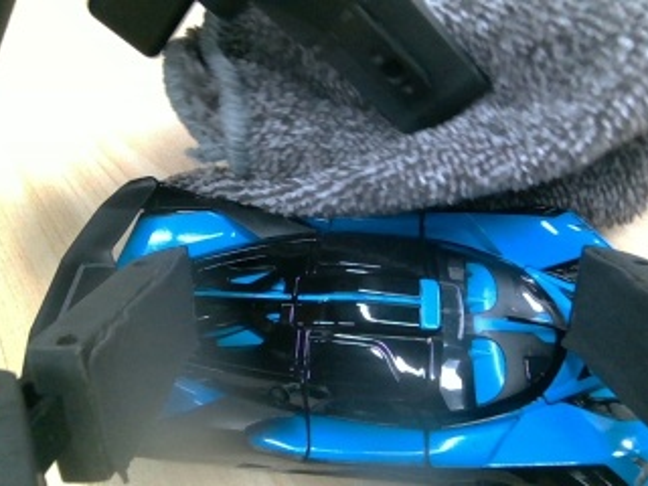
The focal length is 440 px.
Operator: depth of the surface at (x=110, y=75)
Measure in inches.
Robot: approx. 8.0 inches
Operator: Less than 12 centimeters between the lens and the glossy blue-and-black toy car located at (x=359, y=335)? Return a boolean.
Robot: true
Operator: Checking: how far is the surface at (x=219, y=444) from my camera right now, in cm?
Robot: approx. 8.7 centimeters
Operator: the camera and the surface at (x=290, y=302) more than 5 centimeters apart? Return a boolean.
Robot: true
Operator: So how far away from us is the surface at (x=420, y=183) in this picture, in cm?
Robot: approx. 9.5 centimeters
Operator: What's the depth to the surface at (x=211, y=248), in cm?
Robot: approx. 9.8 centimeters
